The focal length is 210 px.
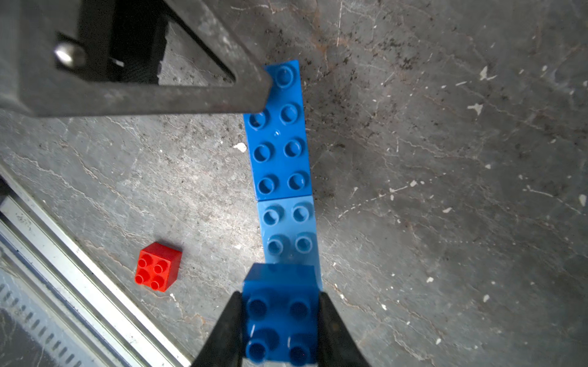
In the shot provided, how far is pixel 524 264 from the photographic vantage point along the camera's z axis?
0.181 metres

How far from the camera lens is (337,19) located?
0.551ft

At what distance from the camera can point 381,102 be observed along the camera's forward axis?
0.174 metres

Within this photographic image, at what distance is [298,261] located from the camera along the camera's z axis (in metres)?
0.115

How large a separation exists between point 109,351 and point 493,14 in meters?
0.471

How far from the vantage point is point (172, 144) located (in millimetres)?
196

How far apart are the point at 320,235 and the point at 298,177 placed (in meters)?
0.101

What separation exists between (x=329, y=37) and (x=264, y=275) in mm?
177

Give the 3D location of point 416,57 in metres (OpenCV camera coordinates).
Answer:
(0.108, -0.096, 0.166)

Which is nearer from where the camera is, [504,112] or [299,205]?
[299,205]

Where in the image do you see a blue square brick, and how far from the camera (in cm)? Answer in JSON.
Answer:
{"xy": [279, 328], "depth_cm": 8.5}

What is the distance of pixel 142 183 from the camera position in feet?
0.671

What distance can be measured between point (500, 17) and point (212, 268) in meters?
0.315

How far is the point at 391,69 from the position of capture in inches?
6.67

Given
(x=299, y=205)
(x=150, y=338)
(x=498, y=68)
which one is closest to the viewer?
(x=299, y=205)

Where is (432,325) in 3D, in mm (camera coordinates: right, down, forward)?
(143, 127, 197)

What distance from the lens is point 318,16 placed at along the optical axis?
169 millimetres

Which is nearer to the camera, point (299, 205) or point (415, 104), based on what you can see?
point (299, 205)
